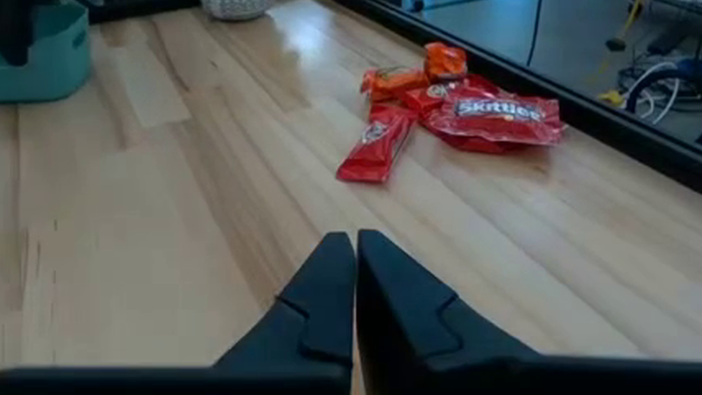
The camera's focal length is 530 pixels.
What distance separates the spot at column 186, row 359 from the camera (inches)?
9.4
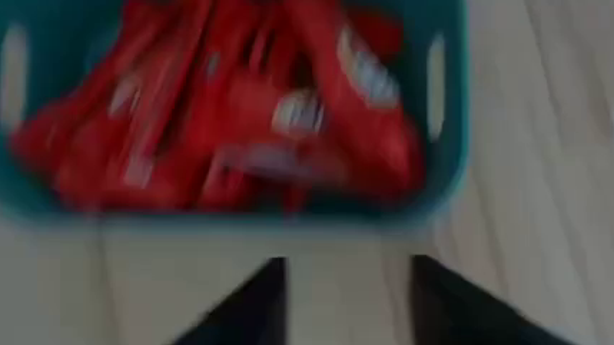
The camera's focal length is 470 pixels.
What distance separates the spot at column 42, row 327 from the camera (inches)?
7.2
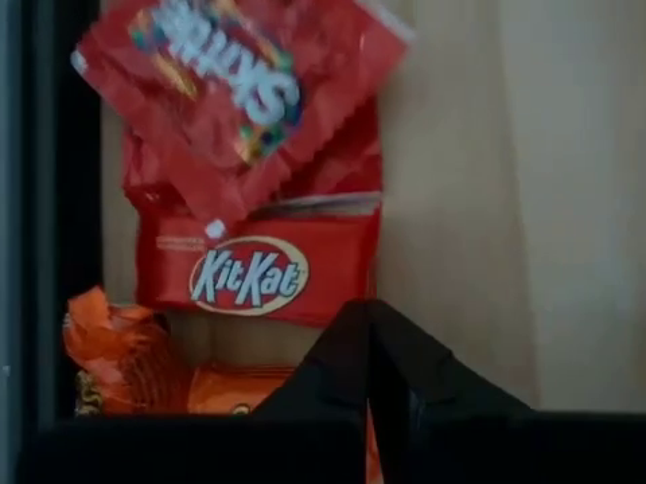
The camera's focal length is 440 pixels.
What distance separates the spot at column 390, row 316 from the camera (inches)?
3.7
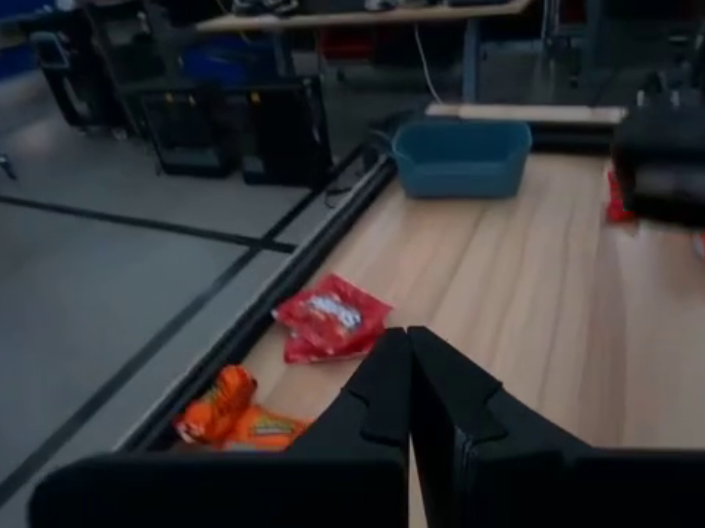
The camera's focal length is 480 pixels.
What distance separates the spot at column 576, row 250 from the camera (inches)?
17.7
